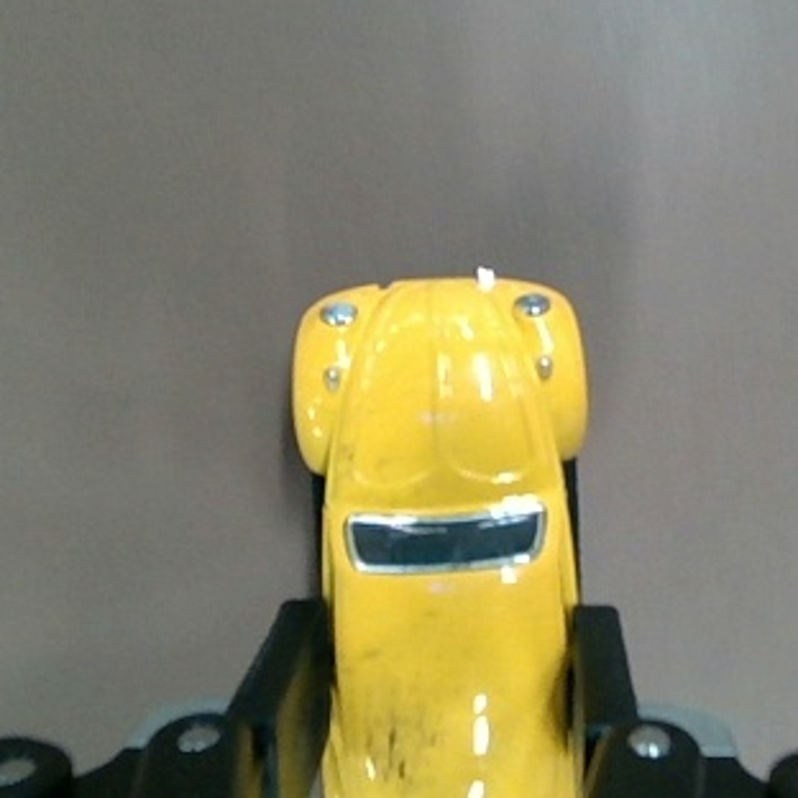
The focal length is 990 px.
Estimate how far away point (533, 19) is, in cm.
19.5
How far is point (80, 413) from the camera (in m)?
0.190
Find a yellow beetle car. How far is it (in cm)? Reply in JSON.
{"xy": [438, 387], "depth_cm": 14.6}
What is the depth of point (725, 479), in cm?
20.1
